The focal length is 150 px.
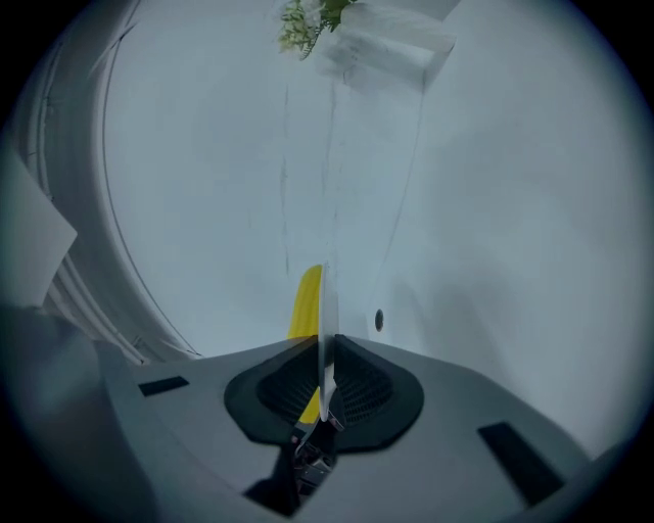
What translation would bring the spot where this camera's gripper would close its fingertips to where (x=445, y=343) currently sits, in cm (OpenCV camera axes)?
(17.4, 6.5, 6.7)

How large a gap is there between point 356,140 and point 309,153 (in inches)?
4.51

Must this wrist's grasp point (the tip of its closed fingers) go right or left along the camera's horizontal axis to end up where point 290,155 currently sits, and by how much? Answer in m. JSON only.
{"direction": "left", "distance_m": 0.082}

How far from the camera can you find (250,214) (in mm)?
414

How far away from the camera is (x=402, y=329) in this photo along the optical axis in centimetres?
30.5

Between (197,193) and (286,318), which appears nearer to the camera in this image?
(197,193)

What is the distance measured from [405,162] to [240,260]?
0.585 metres

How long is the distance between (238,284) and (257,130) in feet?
1.751

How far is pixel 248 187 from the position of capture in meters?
0.373

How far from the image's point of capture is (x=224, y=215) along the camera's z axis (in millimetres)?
419

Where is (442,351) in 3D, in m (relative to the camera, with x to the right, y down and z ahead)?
(0.165, 0.131, 0.172)

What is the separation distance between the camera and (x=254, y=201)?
394mm

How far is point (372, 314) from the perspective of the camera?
0.516 metres

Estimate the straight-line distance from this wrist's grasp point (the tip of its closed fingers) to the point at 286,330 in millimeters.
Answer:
704

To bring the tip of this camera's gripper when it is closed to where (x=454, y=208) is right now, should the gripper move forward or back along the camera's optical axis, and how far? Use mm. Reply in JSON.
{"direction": "forward", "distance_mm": 84}

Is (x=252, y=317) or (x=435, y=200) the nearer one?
(x=435, y=200)

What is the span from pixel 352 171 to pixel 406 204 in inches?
6.22

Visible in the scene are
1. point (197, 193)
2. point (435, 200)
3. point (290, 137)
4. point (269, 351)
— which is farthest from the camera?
point (197, 193)

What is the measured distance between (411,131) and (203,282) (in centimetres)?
91.1

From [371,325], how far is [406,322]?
0.789ft

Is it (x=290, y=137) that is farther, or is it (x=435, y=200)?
(x=290, y=137)

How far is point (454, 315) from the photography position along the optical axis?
0.170 m

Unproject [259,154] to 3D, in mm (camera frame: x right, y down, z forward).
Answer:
(-173, -269, 327)

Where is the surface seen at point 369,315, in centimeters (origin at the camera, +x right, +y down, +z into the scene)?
(15.8, 20.5, 55.4)

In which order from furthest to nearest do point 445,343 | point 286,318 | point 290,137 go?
point 286,318 → point 290,137 → point 445,343

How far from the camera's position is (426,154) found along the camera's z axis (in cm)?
25.9

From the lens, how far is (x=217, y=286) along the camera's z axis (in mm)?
590
